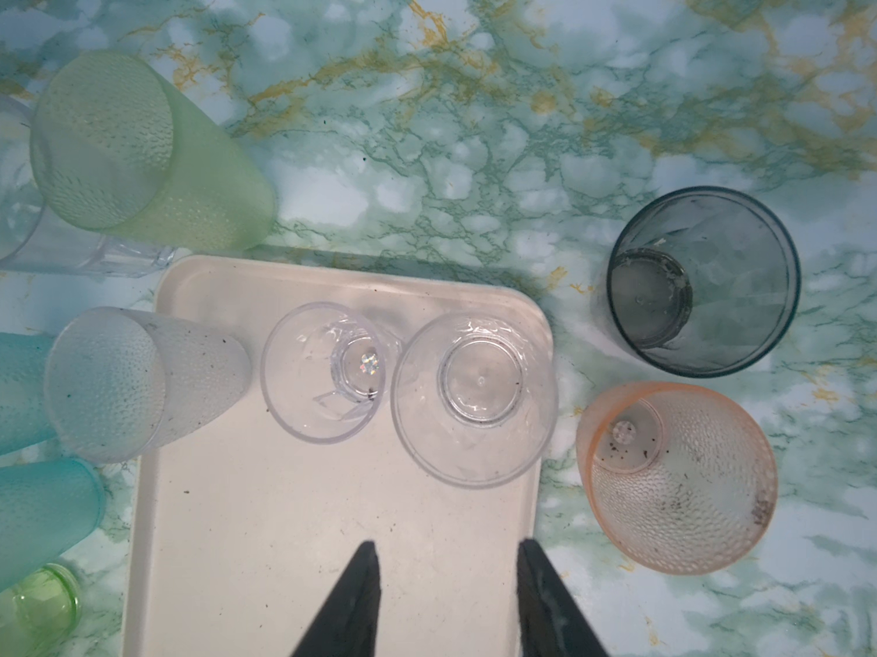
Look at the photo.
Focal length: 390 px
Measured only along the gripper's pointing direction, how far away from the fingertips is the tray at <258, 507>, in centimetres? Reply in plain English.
About 13.2 cm.

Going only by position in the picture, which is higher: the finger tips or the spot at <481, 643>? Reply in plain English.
In the picture, the finger tips appear higher than the spot at <481, 643>.

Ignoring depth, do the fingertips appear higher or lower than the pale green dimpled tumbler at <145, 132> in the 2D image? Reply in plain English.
In the 2D image, the fingertips appear lower than the pale green dimpled tumbler at <145, 132>.

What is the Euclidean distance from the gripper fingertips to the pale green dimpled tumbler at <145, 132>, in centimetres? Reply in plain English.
I'd put it at 21.0 cm.

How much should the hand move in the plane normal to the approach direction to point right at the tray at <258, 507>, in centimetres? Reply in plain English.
Move the gripper 12.7 cm to the left and 13.3 cm down.

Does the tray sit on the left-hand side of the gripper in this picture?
Yes.

